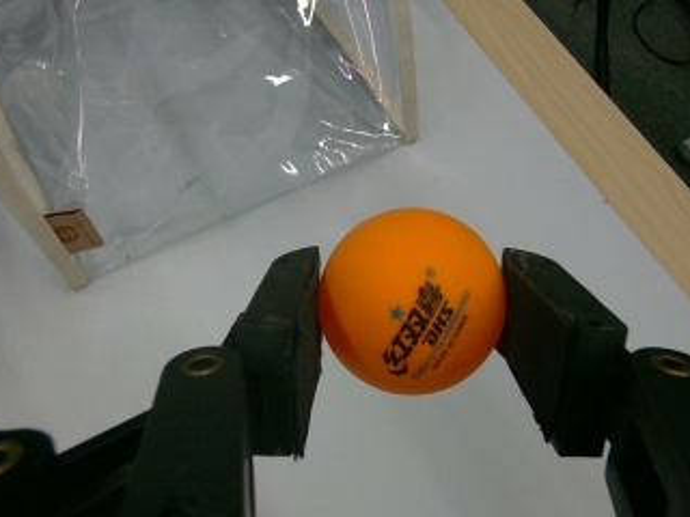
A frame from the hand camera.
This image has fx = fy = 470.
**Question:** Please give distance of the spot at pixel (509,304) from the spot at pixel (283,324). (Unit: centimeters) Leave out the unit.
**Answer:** 4.4

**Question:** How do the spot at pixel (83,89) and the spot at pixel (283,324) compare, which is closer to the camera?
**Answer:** spot at pixel (283,324)

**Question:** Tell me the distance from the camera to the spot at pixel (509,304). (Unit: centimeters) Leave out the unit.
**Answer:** 8.8

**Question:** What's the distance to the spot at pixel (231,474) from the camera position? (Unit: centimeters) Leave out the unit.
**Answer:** 5.0

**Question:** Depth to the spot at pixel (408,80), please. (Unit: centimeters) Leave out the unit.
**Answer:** 31.0

